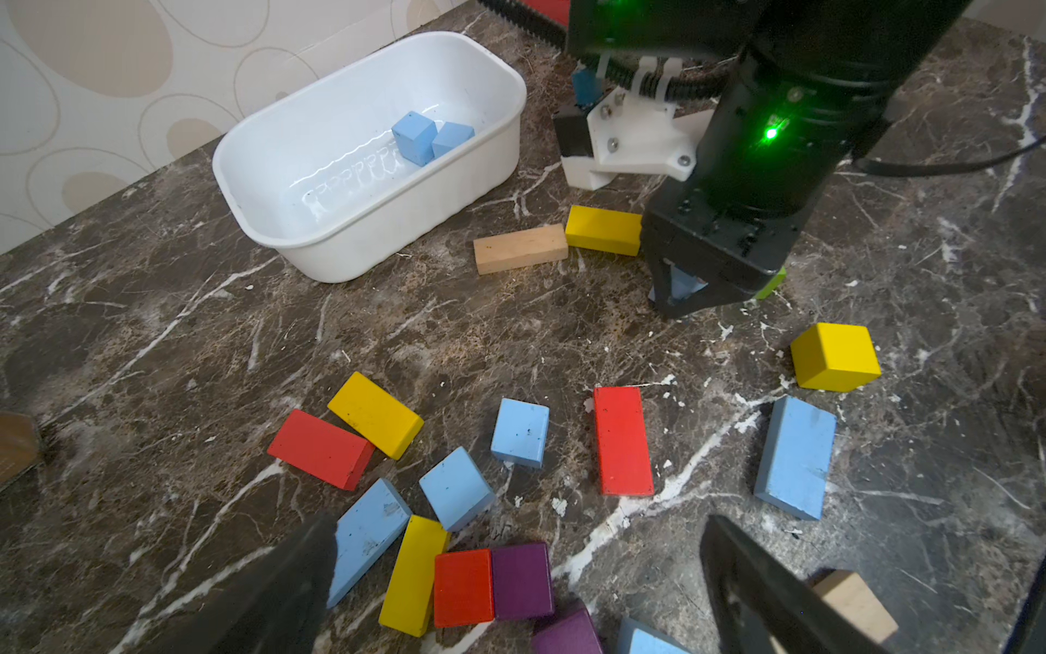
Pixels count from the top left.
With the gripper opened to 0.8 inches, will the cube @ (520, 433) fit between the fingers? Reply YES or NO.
NO.
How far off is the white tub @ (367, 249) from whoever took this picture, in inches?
Roughly 11.3 inches.
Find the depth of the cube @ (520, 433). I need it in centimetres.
Roughly 21.4 centimetres.
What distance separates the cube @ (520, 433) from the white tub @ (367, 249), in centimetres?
Roughly 18.0 centimetres.
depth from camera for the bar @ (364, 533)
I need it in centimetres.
Roughly 21.0 centimetres.
